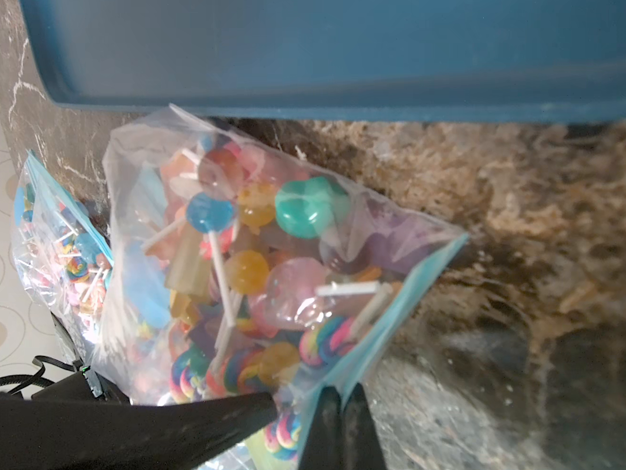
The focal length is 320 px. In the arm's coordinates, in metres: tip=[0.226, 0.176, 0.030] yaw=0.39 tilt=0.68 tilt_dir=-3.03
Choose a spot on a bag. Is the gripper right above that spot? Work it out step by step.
Bag: at (233, 258)
Spot straight below the gripper: (382, 359)
Error right in the picture ≈ -0.045 m
Error up in the picture ≈ 0.033 m
Picture right, in the arm's axes = (cos(yaw), sin(yaw)) = (cos(0.39), sin(0.39)) = (0.925, 0.380)
Picture up, in the arm's axes = (-sin(yaw), cos(yaw)) = (-0.380, 0.925)
Move = error right × picture right + error up × picture up = -0.045 × (0.925, 0.380) + 0.033 × (-0.380, 0.925) = (-0.054, 0.013) m
Target = tip + move = (0.226, 0.176) + (-0.054, 0.013) = (0.172, 0.189) m
Length of the move = √((-0.054)² + 0.013²) = 0.056 m
Lined up (within 0.02 m)? 0.056 ≥ 0.02, so no
